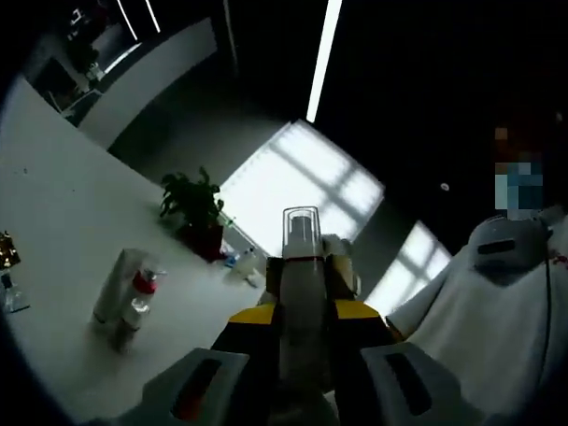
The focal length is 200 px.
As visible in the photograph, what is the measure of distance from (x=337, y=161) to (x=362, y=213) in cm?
81.9

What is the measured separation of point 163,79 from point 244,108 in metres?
1.408

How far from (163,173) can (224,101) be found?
148.5 cm

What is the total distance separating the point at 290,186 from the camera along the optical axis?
2.625m

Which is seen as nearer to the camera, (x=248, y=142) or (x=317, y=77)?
(x=317, y=77)

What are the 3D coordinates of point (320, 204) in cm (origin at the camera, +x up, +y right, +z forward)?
(11.8, 48.8, 259.7)

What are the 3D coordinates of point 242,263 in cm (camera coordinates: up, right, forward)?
(-36.4, -29.9, 136.8)

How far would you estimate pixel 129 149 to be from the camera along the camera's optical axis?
8.202ft

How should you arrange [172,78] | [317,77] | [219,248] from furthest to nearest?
[172,78]
[317,77]
[219,248]

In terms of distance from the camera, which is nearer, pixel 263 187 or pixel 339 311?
pixel 339 311

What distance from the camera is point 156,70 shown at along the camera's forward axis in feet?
5.715

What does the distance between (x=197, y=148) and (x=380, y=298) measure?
339.2cm

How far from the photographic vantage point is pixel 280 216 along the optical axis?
2.568 m

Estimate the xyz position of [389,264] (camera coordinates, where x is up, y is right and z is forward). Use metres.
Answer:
(-0.731, 1.461, 2.427)

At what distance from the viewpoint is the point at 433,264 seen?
2.432 metres

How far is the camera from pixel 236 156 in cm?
262.7

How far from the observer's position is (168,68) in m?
1.880

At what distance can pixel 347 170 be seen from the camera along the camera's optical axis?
267.9cm

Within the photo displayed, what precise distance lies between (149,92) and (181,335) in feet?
10.055

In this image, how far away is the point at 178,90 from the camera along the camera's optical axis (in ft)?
9.005

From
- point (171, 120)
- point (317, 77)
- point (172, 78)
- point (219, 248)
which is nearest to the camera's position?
point (219, 248)

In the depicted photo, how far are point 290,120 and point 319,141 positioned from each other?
56.5cm
